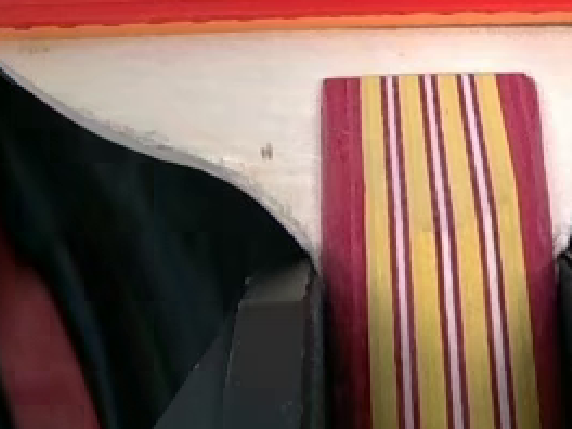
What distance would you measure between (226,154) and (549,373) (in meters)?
0.042

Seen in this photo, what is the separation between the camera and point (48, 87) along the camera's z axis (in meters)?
0.100

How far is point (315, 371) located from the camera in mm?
75

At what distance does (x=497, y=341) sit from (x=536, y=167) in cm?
2.0

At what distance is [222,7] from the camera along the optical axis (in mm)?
99

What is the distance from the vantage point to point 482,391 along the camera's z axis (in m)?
0.079

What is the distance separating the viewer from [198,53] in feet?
0.323

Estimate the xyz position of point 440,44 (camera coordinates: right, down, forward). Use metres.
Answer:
(0.018, -0.020, 0.097)

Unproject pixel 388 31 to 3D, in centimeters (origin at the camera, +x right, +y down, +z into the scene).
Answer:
(1.2, -2.1, 9.7)

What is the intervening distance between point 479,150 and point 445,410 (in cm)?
2.8

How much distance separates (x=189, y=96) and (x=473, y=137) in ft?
0.106

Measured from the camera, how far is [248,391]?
0.219 ft

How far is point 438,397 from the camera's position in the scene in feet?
0.258

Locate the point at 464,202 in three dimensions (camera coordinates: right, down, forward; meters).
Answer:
(0.018, -0.001, 0.087)

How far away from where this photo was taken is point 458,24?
3.83 inches

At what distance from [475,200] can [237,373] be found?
0.033 metres

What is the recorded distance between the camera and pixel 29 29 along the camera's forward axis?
10.0cm
